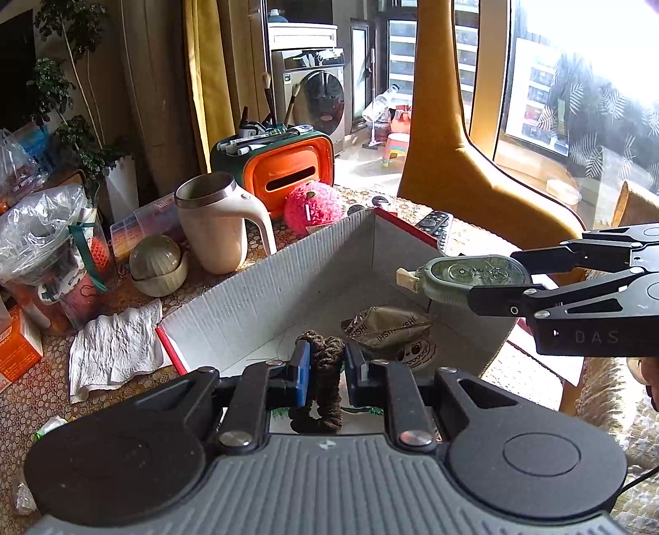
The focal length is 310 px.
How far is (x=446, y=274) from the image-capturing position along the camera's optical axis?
0.643 ft

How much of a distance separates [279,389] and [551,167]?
8.053 ft

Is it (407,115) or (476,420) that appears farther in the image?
(407,115)

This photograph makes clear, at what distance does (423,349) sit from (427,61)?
77.5 cm

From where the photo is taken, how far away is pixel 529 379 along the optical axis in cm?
29.3

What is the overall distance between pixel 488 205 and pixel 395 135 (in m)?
1.486

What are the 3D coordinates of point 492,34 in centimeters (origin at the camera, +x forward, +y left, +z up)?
(64.2, -52.5, 75.3)

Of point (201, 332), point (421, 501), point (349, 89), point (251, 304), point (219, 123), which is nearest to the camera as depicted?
point (421, 501)

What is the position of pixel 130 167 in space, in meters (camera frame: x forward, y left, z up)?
(1.349, 1.055, 0.573)

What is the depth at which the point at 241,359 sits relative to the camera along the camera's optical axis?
0.335m

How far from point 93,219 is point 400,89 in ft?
9.009

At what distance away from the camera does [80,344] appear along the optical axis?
34.2 cm

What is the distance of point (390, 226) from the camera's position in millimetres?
359

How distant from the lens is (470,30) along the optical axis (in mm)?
1572

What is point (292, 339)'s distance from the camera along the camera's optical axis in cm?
35.5

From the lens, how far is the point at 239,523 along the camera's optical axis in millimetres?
36

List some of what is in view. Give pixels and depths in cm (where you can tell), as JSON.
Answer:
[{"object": "brown braided hair tie", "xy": [325, 379]}, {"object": "lidded bowl", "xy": [159, 263], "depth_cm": 37.4}, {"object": "pink fluffy ball", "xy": [315, 207], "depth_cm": 46.5}, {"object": "foil snack packet", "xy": [383, 325], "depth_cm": 30.5}, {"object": "crumpled tissue", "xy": [115, 346], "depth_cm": 34.5}, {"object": "open red-and-white cardboard box", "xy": [288, 283], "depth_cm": 33.2}]

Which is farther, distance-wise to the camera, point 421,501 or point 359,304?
point 359,304
